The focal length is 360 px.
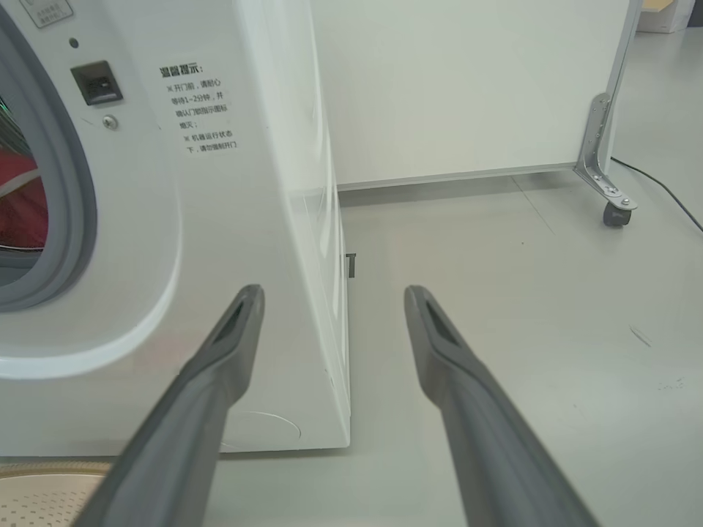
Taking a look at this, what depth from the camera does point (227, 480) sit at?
44.8cm

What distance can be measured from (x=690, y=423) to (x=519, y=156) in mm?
623

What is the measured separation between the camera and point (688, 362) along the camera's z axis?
53.2cm

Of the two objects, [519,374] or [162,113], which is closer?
[162,113]

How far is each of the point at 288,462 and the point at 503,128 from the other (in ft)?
2.644

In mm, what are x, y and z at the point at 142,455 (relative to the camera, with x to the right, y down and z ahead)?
(-36, 33, 55)

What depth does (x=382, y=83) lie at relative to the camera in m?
0.786

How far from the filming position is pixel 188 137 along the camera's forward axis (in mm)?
201

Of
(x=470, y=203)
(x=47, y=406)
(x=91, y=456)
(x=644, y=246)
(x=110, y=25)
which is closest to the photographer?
(x=110, y=25)

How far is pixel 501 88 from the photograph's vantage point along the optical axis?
79.8 cm

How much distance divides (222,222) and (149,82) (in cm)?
8.7

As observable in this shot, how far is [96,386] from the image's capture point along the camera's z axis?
0.337 metres

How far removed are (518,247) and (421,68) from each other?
0.421 m

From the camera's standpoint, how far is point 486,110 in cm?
82.3

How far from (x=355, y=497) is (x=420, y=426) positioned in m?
0.131

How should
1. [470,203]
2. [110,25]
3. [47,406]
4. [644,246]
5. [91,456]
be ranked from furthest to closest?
[470,203] > [644,246] > [91,456] > [47,406] > [110,25]

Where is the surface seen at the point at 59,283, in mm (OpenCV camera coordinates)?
(-247, 16, 277)

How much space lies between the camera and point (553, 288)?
681mm

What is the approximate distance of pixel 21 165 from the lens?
25.3 cm

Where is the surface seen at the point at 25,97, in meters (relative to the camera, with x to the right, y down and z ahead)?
(-0.194, -0.100, 0.197)

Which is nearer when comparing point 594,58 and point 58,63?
point 58,63

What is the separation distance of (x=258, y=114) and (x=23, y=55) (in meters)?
0.139

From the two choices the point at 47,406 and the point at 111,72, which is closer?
the point at 111,72
